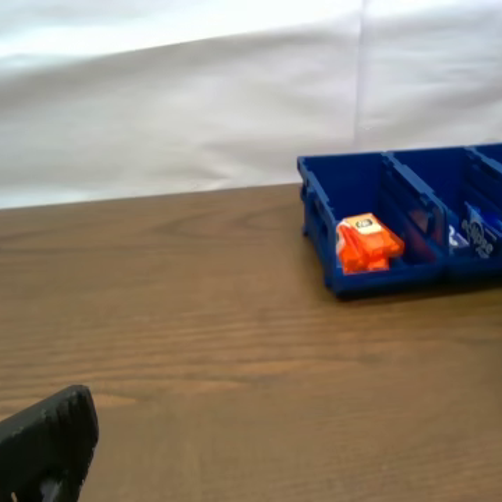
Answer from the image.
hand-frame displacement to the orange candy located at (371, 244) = Right by 4.2 cm, down by 10.2 cm, forward by 30.1 cm
